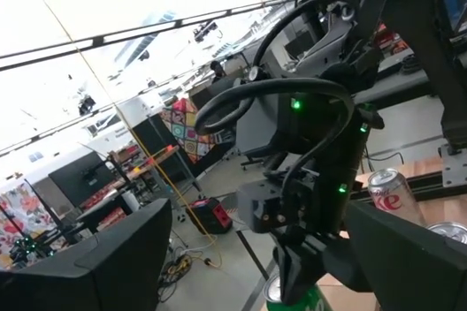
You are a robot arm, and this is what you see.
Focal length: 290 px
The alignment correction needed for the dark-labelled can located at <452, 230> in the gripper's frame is 24.6 cm to the right and 13.4 cm down.
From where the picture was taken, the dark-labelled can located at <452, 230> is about 33.2 cm away.
